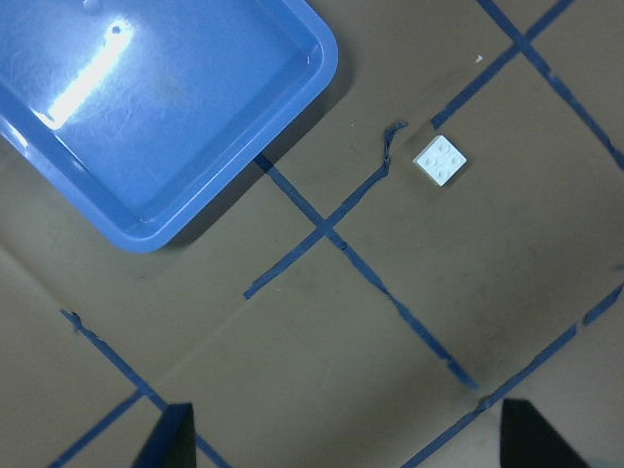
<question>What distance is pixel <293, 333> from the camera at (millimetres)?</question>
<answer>About 485 mm from the camera.</answer>
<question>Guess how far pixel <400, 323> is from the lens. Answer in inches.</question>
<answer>It's about 19.0 in away.</answer>
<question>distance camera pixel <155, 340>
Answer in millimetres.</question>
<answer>It's roughly 488 mm from the lens.</answer>
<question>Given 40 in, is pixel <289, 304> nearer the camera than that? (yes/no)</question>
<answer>Yes.</answer>
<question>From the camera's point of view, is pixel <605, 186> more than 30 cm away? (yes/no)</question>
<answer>Yes.</answer>
